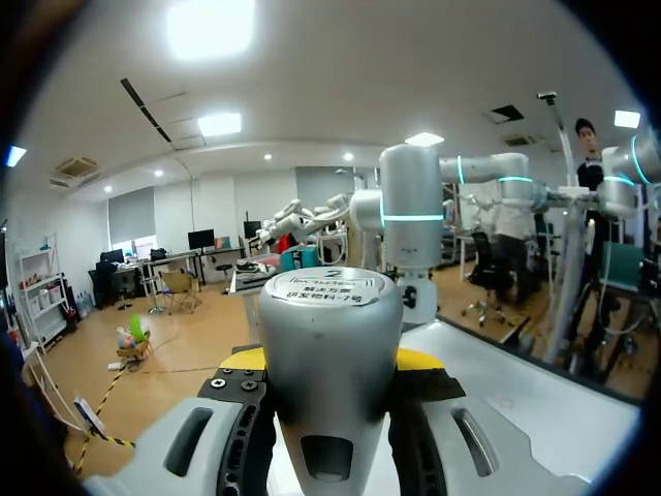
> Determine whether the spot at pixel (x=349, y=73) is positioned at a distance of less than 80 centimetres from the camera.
no
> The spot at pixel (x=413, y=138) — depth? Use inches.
142.5 inches
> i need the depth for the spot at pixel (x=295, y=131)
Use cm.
316.3 centimetres
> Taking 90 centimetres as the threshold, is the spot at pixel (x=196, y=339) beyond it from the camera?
yes
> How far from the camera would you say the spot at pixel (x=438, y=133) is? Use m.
3.279 metres
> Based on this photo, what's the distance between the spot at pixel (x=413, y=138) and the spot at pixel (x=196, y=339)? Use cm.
474.3 centimetres
